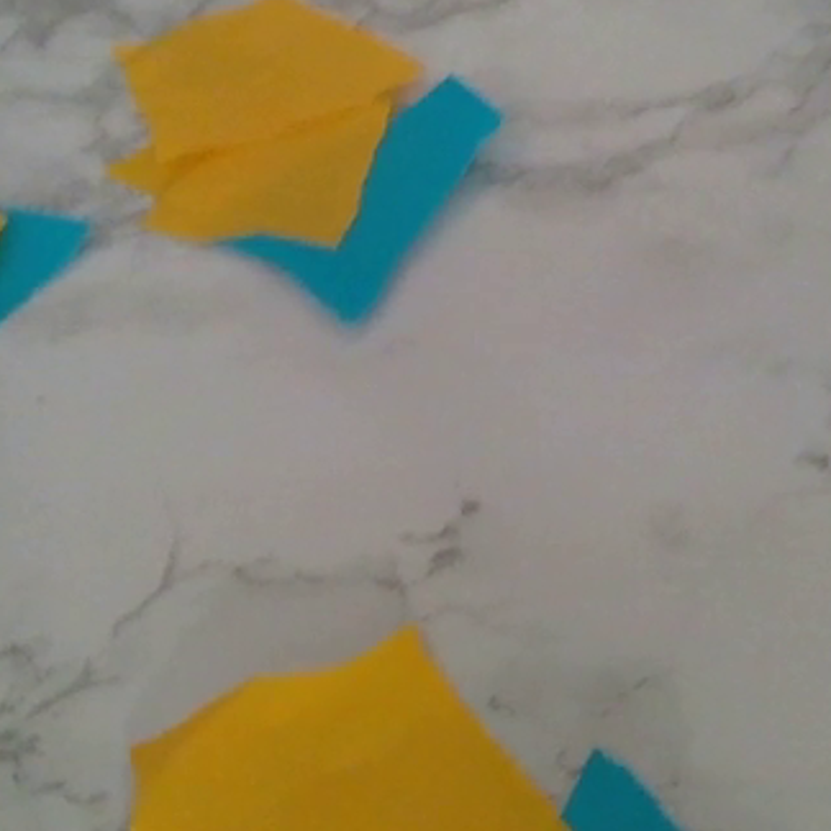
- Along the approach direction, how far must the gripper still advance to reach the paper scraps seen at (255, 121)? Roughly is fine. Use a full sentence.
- The gripper's remaining advance to be level with the paper scraps seen at (255, 121) is 18 cm.
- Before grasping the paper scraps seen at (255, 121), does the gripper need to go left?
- Yes.
